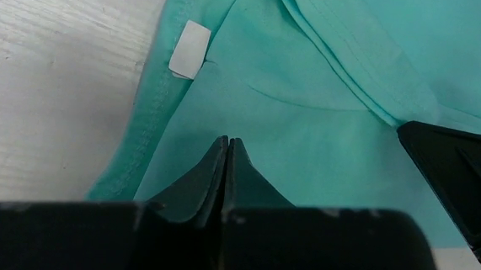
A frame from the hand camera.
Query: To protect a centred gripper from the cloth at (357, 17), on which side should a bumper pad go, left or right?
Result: right
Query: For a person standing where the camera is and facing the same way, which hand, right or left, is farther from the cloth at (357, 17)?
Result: left
